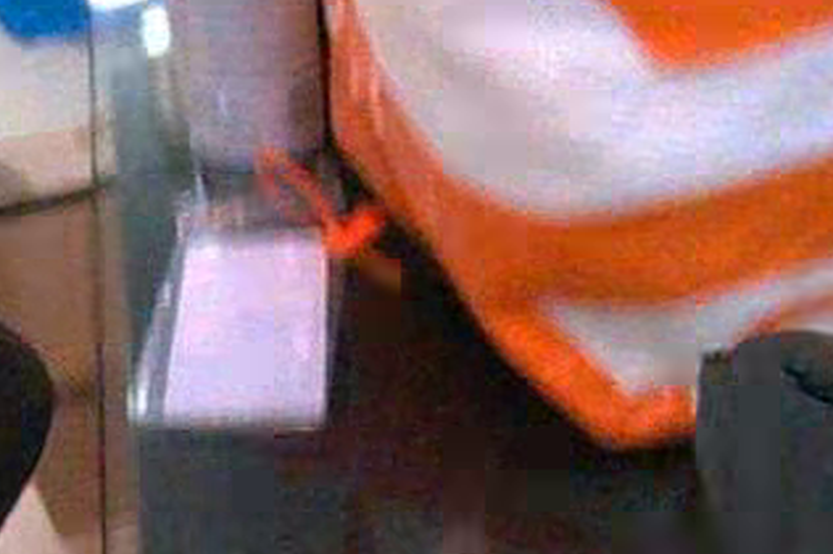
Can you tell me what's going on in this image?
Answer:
A blurry close-up shows orange and white striped fabric beside a pale, box-like object with a bright orange-red strip near it, with dark shapes at the lower edges.
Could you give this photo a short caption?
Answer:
Striped fabric beside a pale boxy object
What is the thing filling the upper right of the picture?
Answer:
Orange and white striped fabric
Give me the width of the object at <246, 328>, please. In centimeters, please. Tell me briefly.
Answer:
Maybe 5.4 centimeters.
